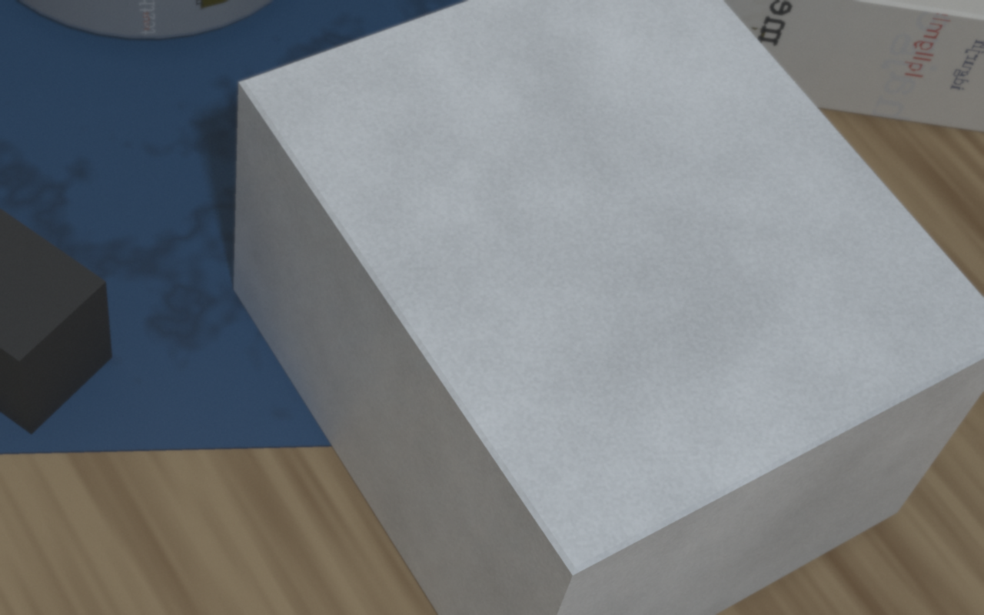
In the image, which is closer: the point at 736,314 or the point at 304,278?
the point at 736,314

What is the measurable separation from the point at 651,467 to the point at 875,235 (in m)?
0.069

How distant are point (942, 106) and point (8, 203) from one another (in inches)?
8.81

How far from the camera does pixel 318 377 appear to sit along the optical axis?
34.4 centimetres

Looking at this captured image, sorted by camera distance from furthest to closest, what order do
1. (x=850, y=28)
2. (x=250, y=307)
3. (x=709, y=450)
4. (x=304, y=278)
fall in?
1. (x=850, y=28)
2. (x=250, y=307)
3. (x=304, y=278)
4. (x=709, y=450)

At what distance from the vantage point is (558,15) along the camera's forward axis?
0.337m

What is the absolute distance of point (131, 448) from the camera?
348 millimetres

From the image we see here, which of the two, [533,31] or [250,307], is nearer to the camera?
[533,31]

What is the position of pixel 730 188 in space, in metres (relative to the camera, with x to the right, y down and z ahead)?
(0.044, -0.022, 0.318)

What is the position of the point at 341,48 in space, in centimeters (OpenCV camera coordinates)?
(-2.8, -4.9, 32.4)

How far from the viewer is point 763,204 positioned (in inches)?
12.48

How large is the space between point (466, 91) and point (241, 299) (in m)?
0.078

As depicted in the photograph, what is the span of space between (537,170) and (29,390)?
109 millimetres

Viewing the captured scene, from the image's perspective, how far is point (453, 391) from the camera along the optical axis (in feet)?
0.936

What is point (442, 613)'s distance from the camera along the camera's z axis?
333 mm

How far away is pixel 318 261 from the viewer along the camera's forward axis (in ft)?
1.040

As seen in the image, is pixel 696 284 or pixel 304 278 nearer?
pixel 696 284

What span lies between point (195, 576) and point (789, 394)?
0.401 feet

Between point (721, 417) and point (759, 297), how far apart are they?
0.027 m

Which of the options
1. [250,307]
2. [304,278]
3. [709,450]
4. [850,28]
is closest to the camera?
[709,450]

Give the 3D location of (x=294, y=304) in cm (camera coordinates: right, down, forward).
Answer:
(-3.9, -0.1, 34.0)

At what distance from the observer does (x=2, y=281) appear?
0.334 metres

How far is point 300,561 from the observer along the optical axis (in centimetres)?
34.0
